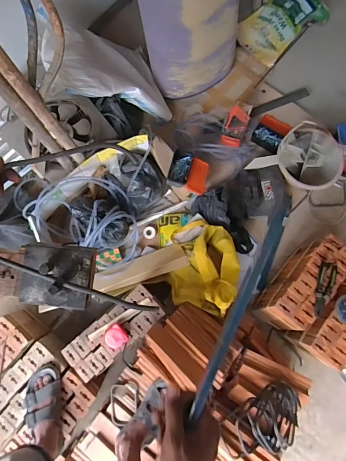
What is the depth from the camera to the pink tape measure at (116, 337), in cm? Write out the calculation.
Opposite edges: (107, 329), (124, 347)
Real size across the view ≈ 8.0 cm
Size in the image = sqrt((124 - 107)^2 + (347 - 329)^2) = 25 px
Focal length ≈ 330 px
Depth = focal length * real size / size in the image = 330 * 8.0 / 25 = 105.6 cm
